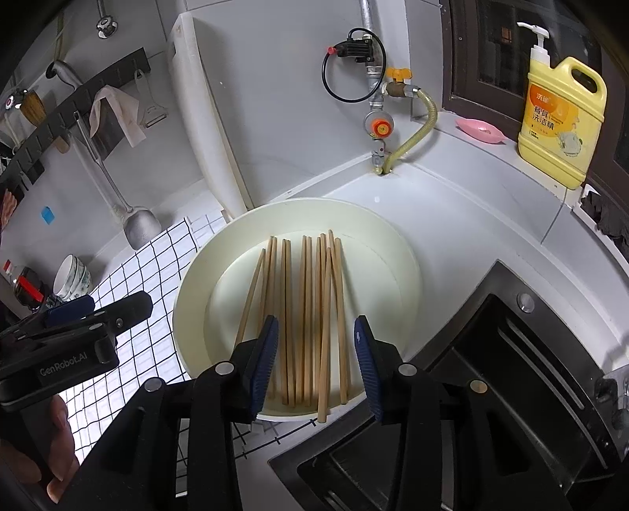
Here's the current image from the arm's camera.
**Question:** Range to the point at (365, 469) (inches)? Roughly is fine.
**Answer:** roughly 7 in

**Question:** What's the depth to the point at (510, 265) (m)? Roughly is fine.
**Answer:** roughly 0.31 m

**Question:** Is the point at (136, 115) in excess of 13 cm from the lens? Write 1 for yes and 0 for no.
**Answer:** 1

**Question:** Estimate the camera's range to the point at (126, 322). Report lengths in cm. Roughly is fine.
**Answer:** roughly 10 cm

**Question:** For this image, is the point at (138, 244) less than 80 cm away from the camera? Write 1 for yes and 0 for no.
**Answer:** 1

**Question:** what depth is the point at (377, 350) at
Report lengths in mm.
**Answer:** roughly 92 mm

